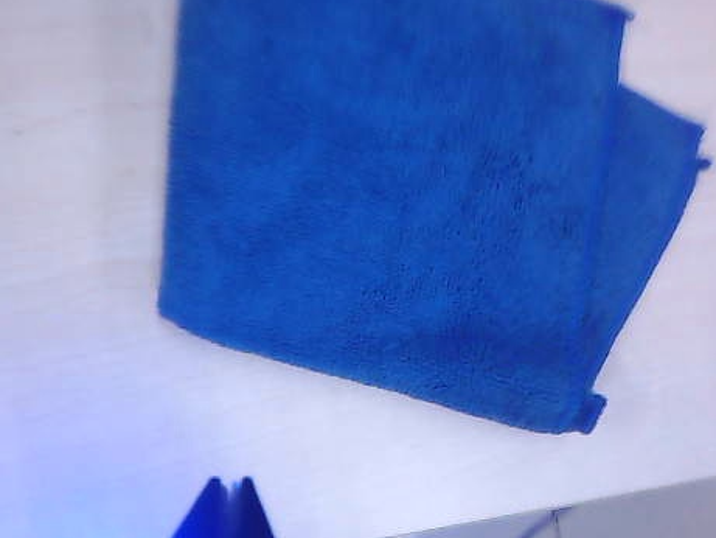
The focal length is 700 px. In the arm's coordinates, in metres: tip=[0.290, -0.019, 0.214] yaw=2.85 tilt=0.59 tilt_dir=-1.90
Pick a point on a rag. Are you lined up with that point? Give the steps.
Rag: pixel (410, 153)
Spot straight below the gripper: (263, 330)
Gap right in the image ≈ 0.053 m
Gap up in the image ≈ 0.066 m
Image right, in the arm's axes = (cos(yaw), sin(yaw)) = (cos(2.85), sin(2.85)) = (-0.958, 0.287)
Image up, in the arm's axes = (-sin(yaw), cos(yaw)) = (-0.287, -0.958)
Move = gap right × image right + gap up × image up = 0.053 × (-0.958, 0.287) + 0.066 × (-0.287, -0.958) = (-0.070, -0.048) m
New position = tip + move = (0.290, -0.019) + (-0.070, -0.048) = (0.220, -0.067) m
Length of the move = √((-0.070)² + (-0.048)²) = 0.085 m
Lined up (within 0.02 m)? 0.085 ≥ 0.02, so no
